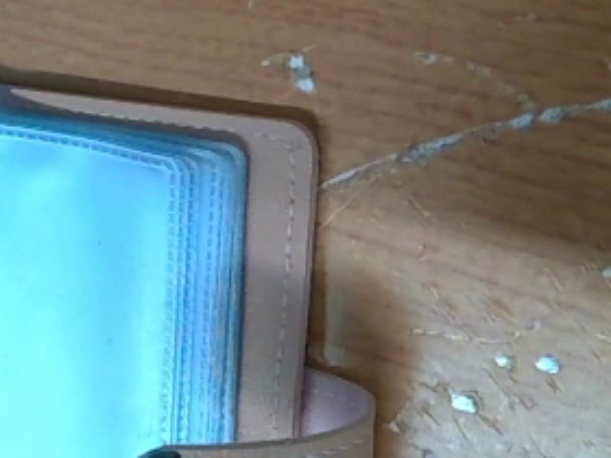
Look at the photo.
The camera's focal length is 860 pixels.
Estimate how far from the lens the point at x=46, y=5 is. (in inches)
Around 5.9 in
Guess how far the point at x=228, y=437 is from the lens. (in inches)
Around 5.7 in
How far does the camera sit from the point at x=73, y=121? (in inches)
Around 5.7 in
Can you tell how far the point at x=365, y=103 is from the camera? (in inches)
Around 5.1 in
